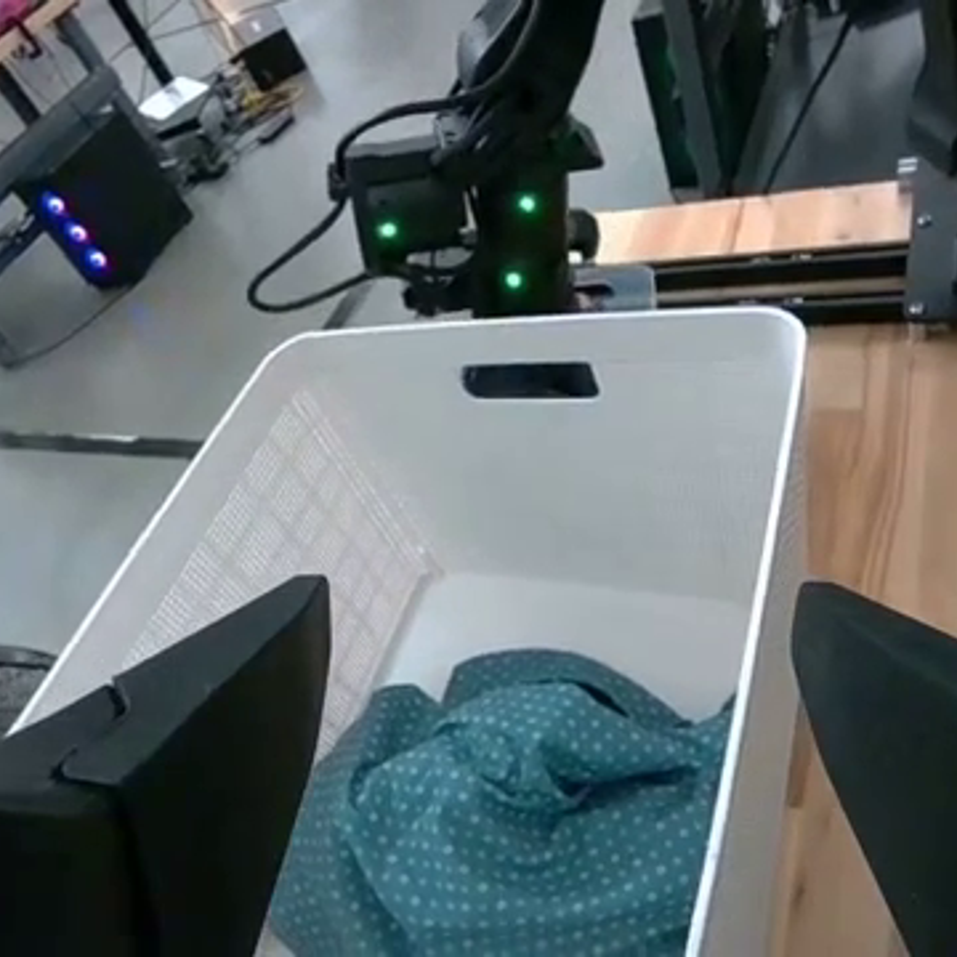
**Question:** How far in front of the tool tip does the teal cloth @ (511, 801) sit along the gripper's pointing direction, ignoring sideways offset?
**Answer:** 20.4 centimeters

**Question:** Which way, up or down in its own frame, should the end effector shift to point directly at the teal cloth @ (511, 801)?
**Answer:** down

